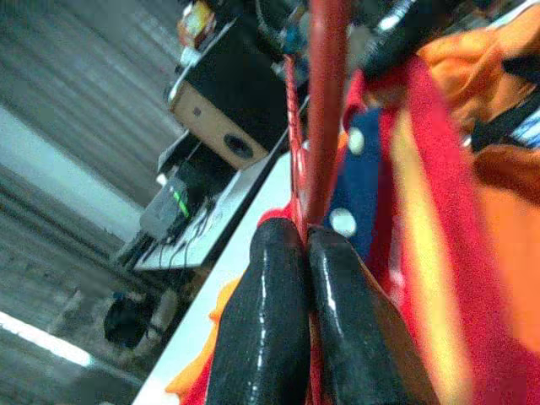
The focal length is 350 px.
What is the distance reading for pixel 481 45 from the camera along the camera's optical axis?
318mm

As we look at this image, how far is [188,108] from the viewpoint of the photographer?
1.130 meters

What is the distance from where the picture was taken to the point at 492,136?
0.245m

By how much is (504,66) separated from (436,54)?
8.9cm

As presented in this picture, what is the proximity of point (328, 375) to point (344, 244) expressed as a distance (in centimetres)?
2.9

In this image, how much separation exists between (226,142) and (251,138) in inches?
5.28

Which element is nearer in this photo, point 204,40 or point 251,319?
point 251,319

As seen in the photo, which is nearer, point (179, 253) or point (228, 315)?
point (228, 315)

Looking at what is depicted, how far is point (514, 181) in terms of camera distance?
198 mm

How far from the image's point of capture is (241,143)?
1099 mm

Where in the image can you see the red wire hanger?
[326,109]

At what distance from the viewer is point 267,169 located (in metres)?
1.029

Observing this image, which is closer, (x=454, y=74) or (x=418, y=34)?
(x=418, y=34)

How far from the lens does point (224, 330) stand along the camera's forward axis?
0.063m

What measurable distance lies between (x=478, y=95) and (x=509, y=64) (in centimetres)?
3.1

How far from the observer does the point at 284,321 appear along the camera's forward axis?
0.060 meters

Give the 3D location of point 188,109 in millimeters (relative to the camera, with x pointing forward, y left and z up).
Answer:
(1130, 276, 309)

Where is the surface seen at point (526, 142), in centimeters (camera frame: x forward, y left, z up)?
(21.6, -16.3, 3.9)
